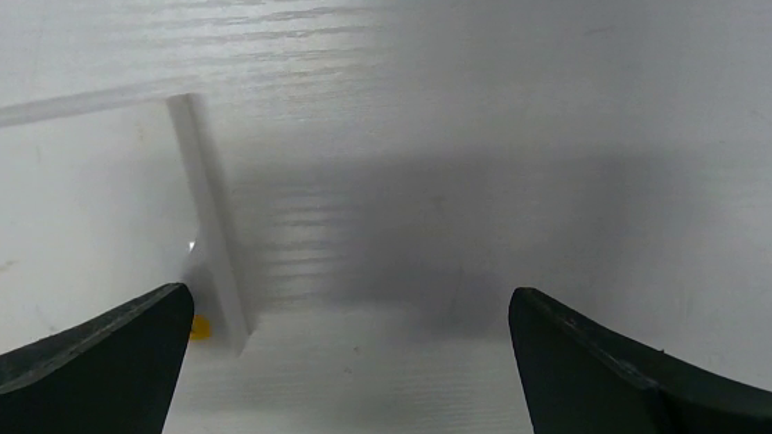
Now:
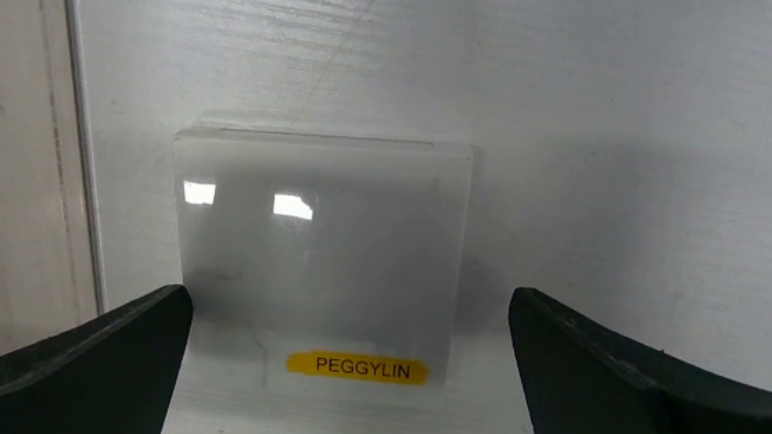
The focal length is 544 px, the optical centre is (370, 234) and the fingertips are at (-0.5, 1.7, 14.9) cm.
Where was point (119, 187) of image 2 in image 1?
out of view
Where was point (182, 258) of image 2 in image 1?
out of view
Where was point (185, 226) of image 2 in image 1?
out of view
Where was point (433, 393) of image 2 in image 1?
[223, 347]
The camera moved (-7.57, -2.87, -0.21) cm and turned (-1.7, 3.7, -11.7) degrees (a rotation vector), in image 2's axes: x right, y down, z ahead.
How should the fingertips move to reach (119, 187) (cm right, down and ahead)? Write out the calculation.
Same point in image 1: out of view, so can't triangulate
Depth by eye ≈ 15.2 cm
Right of the camera = (x - centre x) * depth / focal length = (119 - 370) * 15.2 / 544 = -7.0 cm
Down from the camera = (y - centre y) * depth / focal length = (187 - 234) * 15.2 / 544 = -1.3 cm
Offset = (right, down, depth) - fingertips = (-7.0, -1.3, 15.2) - (-0.5, 1.7, 14.9) = (-6.5, -3.0, 0.3) cm
Is that point where the fingertips would close? no
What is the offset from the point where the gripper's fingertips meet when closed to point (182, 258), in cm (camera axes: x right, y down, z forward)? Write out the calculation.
Same point in image 1: out of view, so can't triangulate
Depth by eye ≈ 15.0 cm
Right of the camera = (x - centre x) * depth / focal length = (182 - 370) * 15.0 / 544 = -5.2 cm
Down from the camera = (y - centre y) * depth / focal length = (258 - 234) * 15.0 / 544 = 0.7 cm
Offset = (right, down, depth) - fingertips = (-5.2, 0.7, 15.0) - (-0.5, 1.7, 14.9) = (-4.7, -1.0, 0.1) cm
Is that point where the fingertips would close? maybe
